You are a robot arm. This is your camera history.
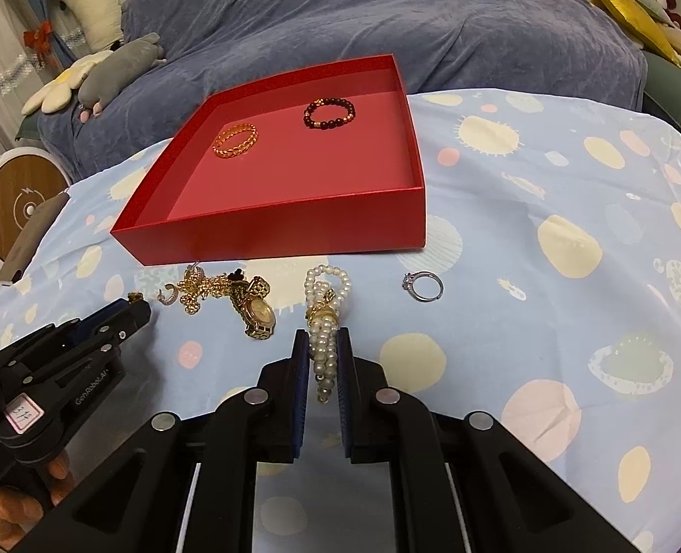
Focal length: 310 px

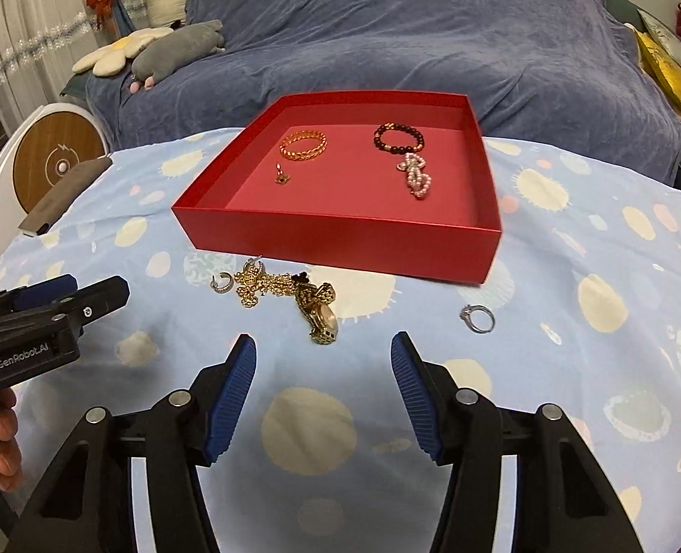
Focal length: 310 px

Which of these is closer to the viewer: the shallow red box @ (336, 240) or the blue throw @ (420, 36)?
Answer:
The shallow red box.
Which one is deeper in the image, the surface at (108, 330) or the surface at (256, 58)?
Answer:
The surface at (256, 58).
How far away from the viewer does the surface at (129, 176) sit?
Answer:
Roughly 36.7 cm.
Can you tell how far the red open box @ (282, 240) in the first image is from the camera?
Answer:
Roughly 18.7 cm.
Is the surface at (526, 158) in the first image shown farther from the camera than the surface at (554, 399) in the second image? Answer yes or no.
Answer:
Yes.
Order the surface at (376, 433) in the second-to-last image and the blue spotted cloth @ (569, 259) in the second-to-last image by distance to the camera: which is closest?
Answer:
The surface at (376, 433) in the second-to-last image.
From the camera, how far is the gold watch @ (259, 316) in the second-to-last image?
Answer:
Roughly 18.0 cm.
